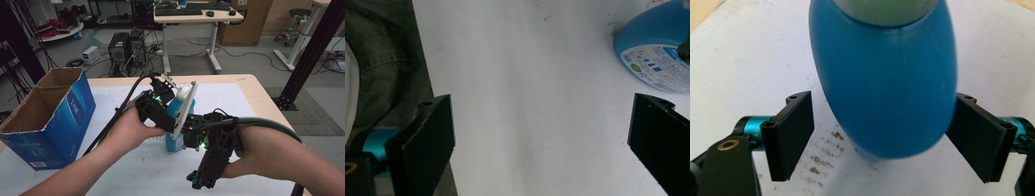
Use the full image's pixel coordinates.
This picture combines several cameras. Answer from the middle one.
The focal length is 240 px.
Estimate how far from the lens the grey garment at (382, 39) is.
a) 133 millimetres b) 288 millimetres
b
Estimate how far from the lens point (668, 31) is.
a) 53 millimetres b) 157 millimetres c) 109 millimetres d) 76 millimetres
b
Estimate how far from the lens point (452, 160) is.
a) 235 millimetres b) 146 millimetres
a
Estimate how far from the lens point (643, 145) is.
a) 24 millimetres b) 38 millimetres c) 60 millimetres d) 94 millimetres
d
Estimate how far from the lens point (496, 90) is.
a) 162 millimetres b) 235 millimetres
b
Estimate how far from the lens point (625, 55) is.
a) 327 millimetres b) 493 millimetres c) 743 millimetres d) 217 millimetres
d
